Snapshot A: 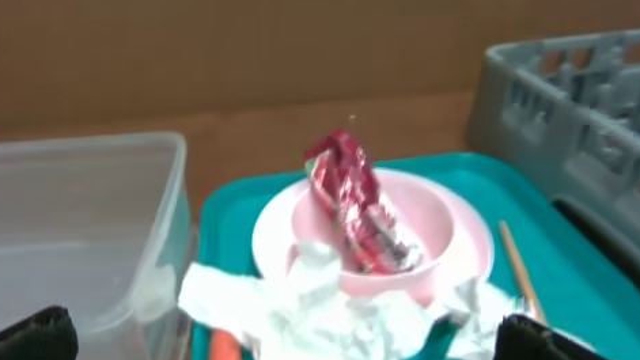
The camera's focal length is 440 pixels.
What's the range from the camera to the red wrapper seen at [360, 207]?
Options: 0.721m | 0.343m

0.343m

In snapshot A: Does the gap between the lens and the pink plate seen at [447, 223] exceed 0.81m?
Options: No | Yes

No

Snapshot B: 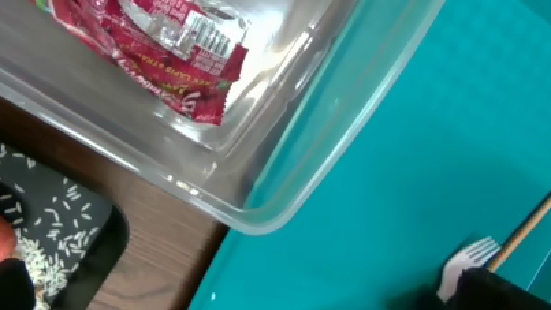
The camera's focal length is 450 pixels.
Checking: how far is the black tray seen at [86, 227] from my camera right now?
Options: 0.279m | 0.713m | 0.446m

0.279m

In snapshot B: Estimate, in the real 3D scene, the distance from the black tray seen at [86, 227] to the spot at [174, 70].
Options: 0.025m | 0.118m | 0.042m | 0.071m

0.118m

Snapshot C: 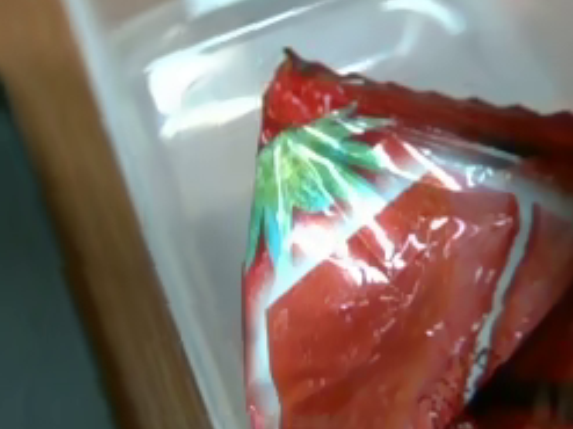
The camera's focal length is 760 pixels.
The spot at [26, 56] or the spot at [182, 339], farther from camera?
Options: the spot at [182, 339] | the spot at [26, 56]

the spot at [26, 56]

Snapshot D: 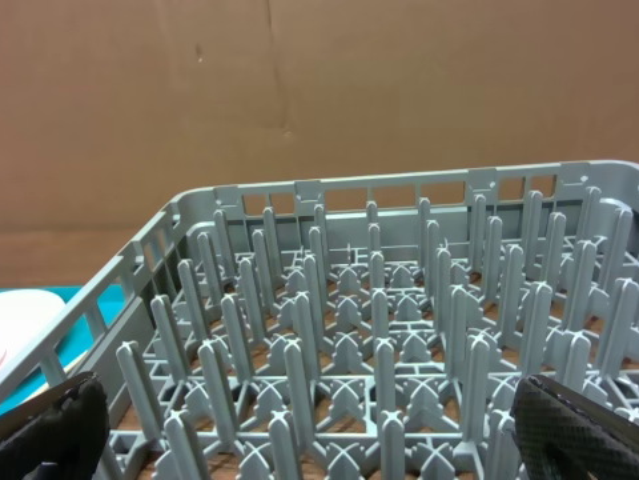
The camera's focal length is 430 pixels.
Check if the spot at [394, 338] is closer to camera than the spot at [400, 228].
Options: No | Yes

Yes

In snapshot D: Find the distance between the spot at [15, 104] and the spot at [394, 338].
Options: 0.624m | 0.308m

0.624m

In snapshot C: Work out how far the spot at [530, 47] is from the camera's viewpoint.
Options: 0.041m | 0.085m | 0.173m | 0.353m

0.353m

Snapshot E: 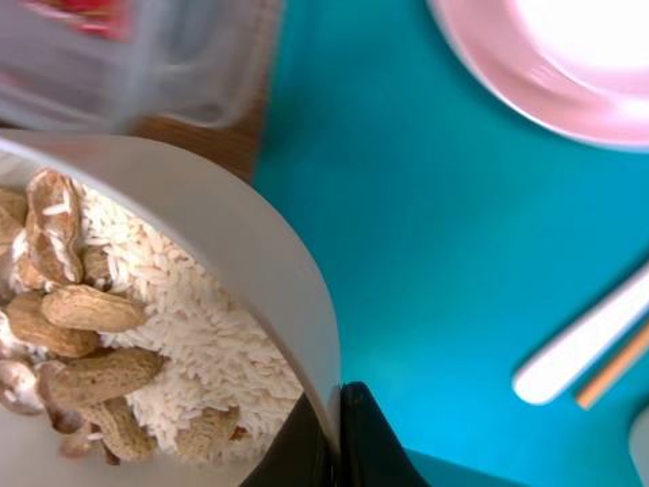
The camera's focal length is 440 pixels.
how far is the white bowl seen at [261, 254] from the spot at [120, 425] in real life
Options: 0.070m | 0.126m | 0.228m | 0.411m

0.070m

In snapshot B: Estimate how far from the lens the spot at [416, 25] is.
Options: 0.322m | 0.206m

0.206m

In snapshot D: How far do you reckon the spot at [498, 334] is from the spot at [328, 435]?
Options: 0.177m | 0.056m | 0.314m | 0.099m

0.177m

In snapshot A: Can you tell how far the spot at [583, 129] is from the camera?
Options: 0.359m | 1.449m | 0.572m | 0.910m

0.359m

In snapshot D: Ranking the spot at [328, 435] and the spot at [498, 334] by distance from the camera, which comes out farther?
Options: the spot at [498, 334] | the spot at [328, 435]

the spot at [498, 334]

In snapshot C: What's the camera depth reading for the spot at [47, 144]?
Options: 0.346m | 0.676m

0.346m

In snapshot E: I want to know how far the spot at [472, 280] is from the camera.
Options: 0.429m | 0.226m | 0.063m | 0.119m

0.226m

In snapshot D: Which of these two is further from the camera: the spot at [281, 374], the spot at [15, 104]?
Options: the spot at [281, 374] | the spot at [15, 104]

the spot at [15, 104]

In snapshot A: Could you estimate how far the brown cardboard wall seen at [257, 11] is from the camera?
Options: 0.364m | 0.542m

0.542m

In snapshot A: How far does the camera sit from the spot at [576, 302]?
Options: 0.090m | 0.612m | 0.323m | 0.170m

0.323m

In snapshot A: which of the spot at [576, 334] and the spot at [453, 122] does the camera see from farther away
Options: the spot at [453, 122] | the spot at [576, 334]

the spot at [453, 122]

